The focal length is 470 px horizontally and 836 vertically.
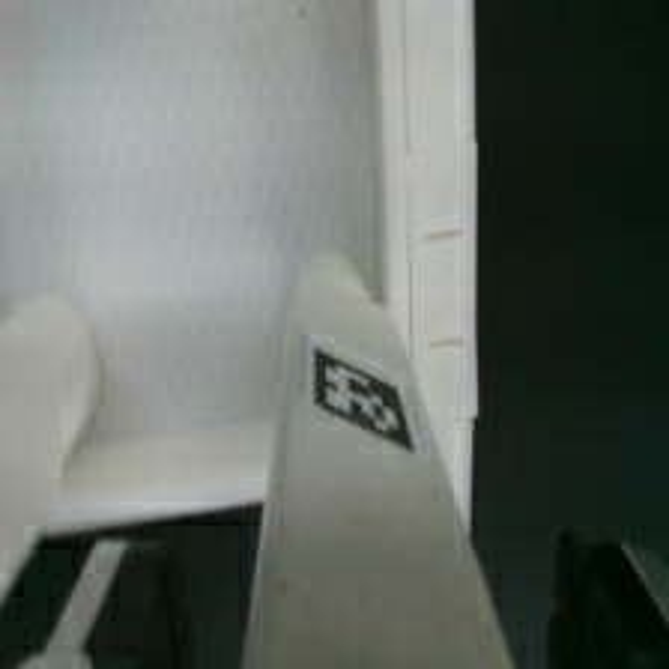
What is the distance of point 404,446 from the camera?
0.266 ft

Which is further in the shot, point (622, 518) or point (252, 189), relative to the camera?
point (622, 518)

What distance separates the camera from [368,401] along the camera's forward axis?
3.61 inches

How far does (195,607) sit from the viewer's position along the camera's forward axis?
0.196 meters

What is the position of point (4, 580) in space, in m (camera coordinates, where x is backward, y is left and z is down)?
(-0.124, 0.088, 0.037)

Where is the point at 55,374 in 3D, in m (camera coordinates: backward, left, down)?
(-0.144, 0.086, 0.008)

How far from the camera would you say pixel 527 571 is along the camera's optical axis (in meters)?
0.202

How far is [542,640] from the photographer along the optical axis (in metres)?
0.208

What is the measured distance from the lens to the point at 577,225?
177 millimetres

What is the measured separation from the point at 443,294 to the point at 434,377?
16mm

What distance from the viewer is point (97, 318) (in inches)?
6.71

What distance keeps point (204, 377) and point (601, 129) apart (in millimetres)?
155

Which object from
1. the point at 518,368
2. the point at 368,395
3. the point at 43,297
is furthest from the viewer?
the point at 518,368

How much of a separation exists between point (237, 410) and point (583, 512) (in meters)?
0.145

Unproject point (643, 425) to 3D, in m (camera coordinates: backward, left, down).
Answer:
(-0.193, -0.124, 0.022)

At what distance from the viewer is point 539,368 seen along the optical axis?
18.6 cm

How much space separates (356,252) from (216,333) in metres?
0.054

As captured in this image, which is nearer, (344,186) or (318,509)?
(318,509)

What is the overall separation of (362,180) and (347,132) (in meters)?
0.011

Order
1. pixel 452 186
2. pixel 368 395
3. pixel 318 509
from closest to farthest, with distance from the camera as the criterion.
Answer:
pixel 318 509, pixel 368 395, pixel 452 186

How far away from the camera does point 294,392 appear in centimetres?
8.5

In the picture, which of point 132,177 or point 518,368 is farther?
point 518,368

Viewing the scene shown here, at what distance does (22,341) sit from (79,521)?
3.6 centimetres
